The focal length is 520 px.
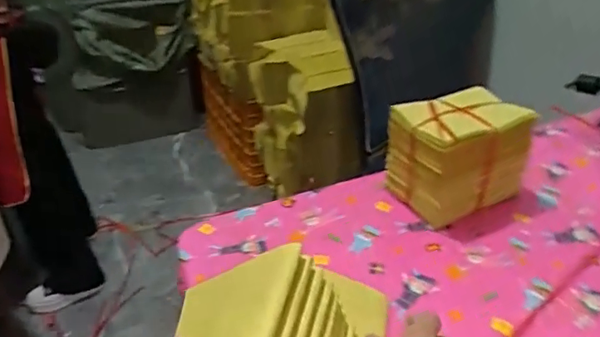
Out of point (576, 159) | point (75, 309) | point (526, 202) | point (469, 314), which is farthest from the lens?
point (75, 309)

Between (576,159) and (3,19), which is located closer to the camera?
(576,159)

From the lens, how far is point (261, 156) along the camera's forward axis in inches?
74.96

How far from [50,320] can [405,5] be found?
4.456 ft

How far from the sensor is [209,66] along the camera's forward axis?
202.4 cm

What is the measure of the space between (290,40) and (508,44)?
647 millimetres

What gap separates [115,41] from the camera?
237.1 centimetres

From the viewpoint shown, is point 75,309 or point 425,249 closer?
point 425,249

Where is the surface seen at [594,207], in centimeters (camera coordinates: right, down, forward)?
(41.5, 5.4, 73.4)

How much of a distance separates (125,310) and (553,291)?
52.64 inches

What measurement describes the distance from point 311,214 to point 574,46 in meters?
1.13

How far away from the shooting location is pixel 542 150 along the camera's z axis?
86.4 cm

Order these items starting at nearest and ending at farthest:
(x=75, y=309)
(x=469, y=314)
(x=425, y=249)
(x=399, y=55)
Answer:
1. (x=469, y=314)
2. (x=425, y=249)
3. (x=399, y=55)
4. (x=75, y=309)

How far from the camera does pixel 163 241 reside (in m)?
1.94

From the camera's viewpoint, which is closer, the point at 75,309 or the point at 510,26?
the point at 510,26

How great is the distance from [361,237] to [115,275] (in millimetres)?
1278

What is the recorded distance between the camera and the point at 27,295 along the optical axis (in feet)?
5.19

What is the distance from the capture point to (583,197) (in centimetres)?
75.4

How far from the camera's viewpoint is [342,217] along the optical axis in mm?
731

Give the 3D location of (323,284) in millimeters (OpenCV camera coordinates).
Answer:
(17, 81, 364)

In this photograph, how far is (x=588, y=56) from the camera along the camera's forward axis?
148.1 centimetres

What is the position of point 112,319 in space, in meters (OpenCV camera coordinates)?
(-0.555, 0.449, 1.541)

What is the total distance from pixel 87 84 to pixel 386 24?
163.3cm
